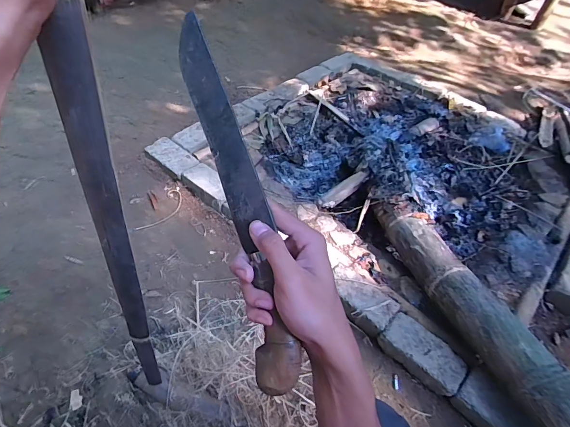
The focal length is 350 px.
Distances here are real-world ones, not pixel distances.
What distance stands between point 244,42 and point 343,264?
5.877 feet

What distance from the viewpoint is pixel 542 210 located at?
4.738 feet

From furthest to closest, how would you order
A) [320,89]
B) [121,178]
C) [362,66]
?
[362,66], [320,89], [121,178]

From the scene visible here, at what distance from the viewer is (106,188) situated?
30.8 cm

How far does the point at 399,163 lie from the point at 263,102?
66.5cm

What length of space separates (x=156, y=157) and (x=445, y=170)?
1.157 m

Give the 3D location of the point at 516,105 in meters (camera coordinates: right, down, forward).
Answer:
(1.293, -0.612, 2.168)

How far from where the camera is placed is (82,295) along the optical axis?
37.43 inches

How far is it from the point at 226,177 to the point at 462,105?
6.189ft

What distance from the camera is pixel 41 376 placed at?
2.576ft

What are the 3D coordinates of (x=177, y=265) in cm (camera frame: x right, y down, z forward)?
(-33.9, 16.4, 107.0)

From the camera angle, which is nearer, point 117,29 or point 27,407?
point 27,407

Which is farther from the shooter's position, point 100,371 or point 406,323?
point 406,323

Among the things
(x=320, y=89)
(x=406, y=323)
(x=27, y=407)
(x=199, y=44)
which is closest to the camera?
(x=199, y=44)

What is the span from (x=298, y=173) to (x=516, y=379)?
992 millimetres

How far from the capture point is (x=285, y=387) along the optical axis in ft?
0.993

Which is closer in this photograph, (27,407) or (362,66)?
(27,407)

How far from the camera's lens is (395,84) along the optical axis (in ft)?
6.638

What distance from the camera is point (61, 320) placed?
89.6 cm

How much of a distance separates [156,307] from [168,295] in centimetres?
4.9

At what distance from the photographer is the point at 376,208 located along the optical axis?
1.264m

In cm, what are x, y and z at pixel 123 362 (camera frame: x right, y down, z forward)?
(-40.8, 37.4, 84.1)

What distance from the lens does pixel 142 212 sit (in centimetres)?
119.7
